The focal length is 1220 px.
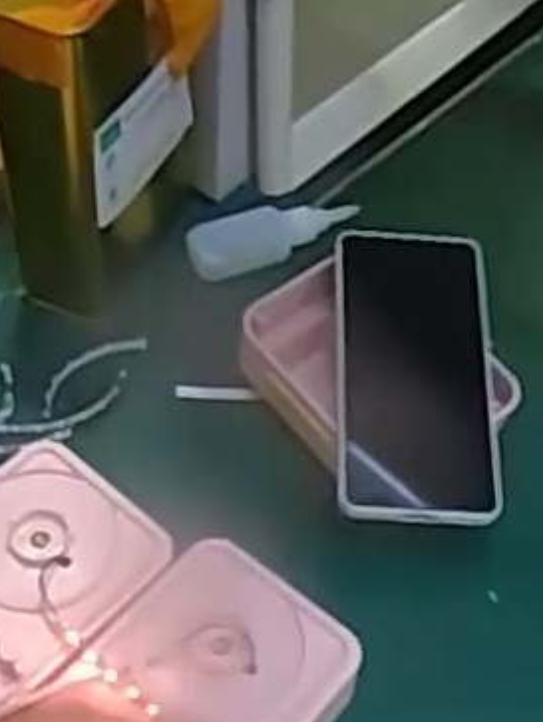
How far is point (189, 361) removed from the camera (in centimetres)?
67.3

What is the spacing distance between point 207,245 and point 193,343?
67 mm

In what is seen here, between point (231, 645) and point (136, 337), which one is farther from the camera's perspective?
point (136, 337)

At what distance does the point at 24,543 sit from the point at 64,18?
23.8 cm

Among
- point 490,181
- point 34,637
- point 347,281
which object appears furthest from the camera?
point 490,181

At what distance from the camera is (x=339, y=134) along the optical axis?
3.109ft

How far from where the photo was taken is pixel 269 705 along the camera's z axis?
0.534m

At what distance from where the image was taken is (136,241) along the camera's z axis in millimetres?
737

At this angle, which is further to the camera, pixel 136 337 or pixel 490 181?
pixel 490 181

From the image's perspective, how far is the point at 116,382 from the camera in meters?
0.669

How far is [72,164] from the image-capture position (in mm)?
606

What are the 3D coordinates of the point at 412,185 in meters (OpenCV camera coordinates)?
(0.100, -0.124, 0.874)

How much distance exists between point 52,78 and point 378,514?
0.253 metres

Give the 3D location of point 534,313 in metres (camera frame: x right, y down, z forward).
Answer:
(0.170, -0.031, 0.797)

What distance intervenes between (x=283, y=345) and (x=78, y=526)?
16.1cm

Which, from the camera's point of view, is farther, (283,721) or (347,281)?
(347,281)

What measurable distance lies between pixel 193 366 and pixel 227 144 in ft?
0.476

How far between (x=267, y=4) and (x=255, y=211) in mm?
133

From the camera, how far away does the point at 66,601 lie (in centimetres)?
54.8

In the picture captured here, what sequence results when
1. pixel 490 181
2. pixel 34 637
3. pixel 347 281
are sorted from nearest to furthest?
pixel 34 637 → pixel 347 281 → pixel 490 181

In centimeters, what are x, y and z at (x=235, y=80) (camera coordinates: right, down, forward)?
(-2.1, -16.0, 70.7)

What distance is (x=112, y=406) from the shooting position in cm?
66.3

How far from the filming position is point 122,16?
591 mm
